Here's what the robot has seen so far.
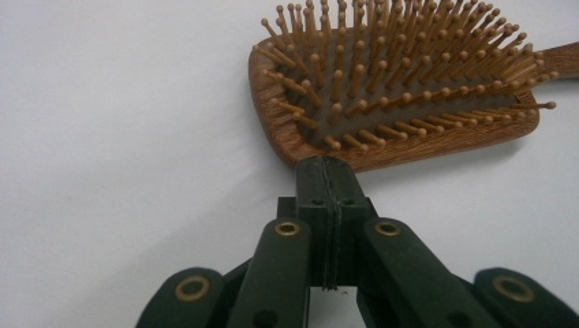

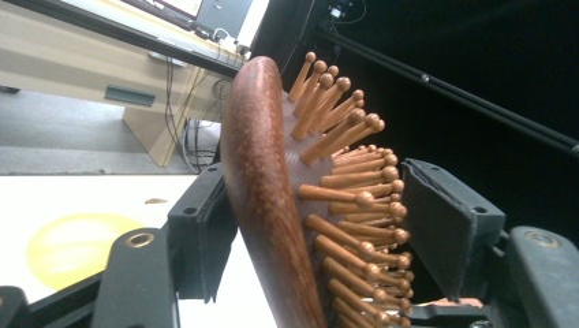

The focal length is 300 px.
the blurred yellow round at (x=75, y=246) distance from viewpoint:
19.1 cm
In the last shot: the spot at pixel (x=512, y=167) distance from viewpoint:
94.8 cm
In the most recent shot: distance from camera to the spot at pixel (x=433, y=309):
18.5 cm
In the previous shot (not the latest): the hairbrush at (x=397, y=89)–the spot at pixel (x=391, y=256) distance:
7.5 cm
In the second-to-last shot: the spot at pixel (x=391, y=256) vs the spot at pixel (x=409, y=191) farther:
the spot at pixel (x=409, y=191)
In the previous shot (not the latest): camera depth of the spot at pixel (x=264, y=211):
11.5 cm
